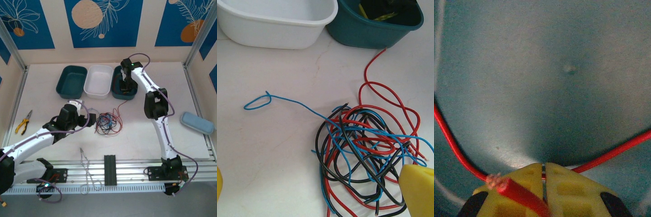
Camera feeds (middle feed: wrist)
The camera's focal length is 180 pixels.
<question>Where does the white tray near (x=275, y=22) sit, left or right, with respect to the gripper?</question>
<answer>left</answer>
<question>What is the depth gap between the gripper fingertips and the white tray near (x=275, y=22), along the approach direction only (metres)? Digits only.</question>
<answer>0.152</answer>
